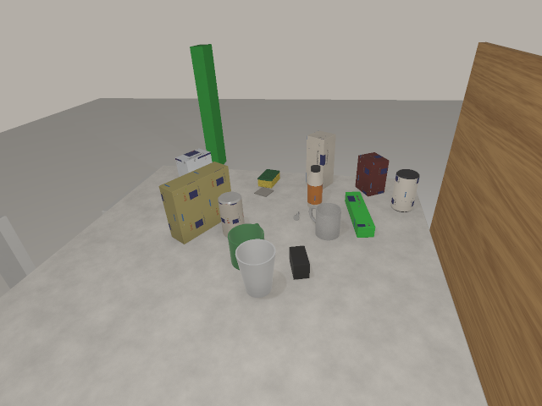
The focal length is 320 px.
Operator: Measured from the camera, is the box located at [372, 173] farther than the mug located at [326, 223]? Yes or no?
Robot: Yes.
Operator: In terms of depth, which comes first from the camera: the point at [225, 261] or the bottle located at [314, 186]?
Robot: point at [225, 261]
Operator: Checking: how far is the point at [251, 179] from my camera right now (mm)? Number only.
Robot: 1232
